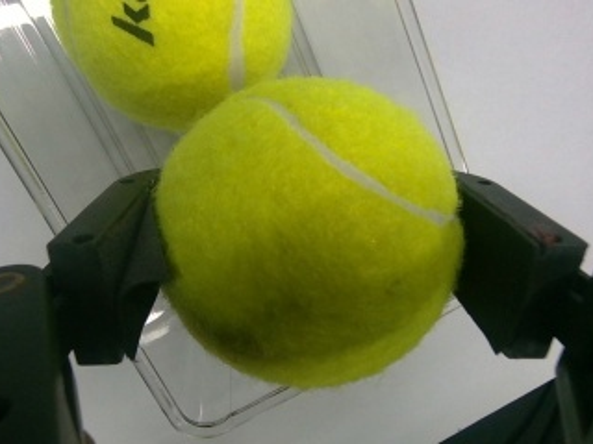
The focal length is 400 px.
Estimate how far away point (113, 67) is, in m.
0.098
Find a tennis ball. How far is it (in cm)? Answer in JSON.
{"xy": [306, 195], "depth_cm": 7.0}
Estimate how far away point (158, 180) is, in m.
0.099
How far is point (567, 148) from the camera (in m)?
0.197
